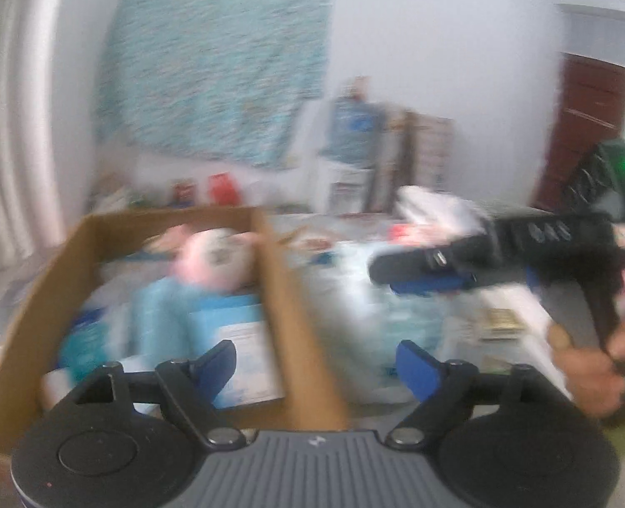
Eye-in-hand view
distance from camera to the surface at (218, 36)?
It's 4.6 ft away.
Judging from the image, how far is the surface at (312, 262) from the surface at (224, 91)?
It's about 5.3 ft.
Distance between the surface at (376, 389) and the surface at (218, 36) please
Around 6.2 ft, point to point.
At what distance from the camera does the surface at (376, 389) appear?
It's roughly 1.0 ft from the lens.
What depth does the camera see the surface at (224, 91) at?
It's about 5.2 ft away.
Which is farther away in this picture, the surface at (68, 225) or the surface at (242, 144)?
The surface at (242, 144) is deeper.
